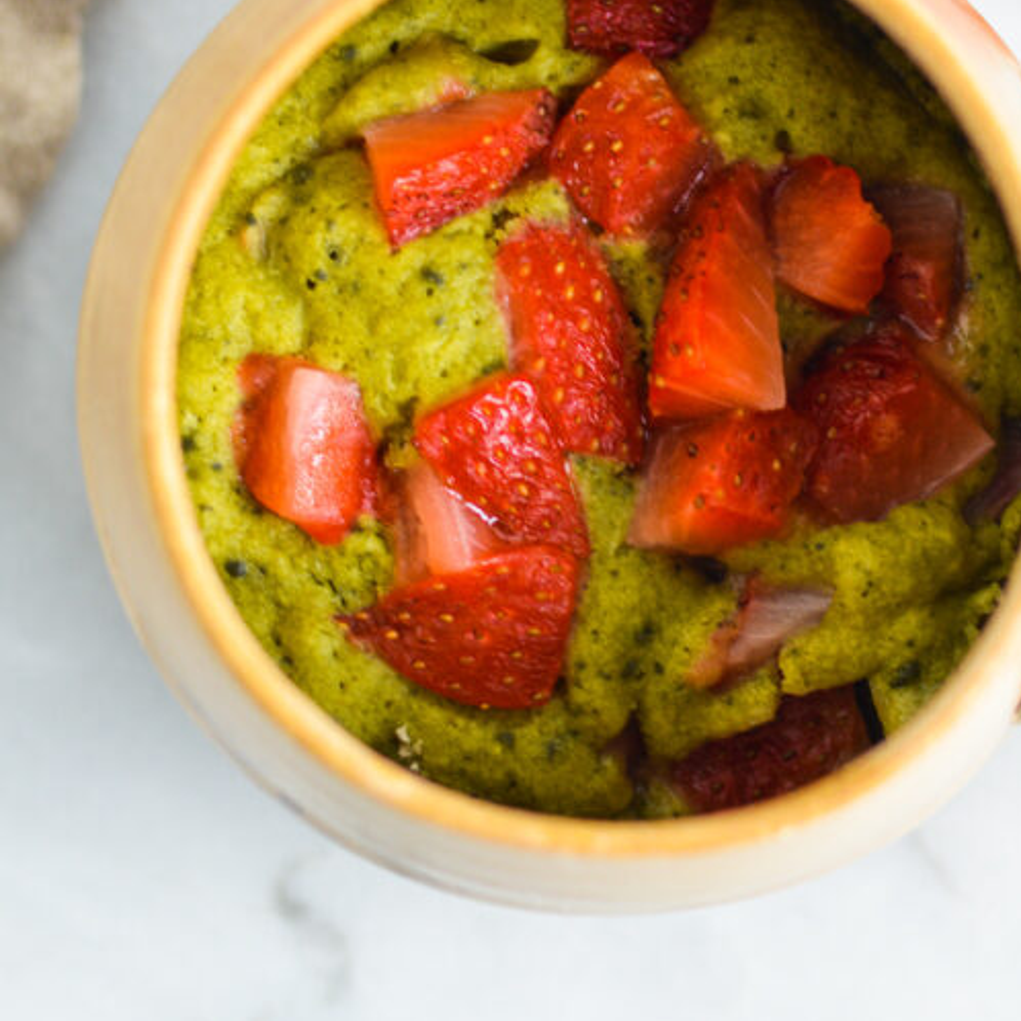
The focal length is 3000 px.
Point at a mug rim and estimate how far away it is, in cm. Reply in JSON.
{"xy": [981, 117], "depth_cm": 25.1}
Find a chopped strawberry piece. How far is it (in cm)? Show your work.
Location: (718, 310)
Edge pixels: (706, 417), (739, 162)
Apparent span = √((739 - 706)² + (417 - 162)²) = 257 px
Physical span ≈ 2.3 cm
Depth = focal length × physical span / apparent span = 3000 × 2.3 / 257 = 26.8 cm
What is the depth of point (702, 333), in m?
0.270
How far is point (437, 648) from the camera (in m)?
0.272
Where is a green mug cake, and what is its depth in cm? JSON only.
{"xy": [614, 378], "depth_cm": 27.7}
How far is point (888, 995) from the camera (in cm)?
32.0
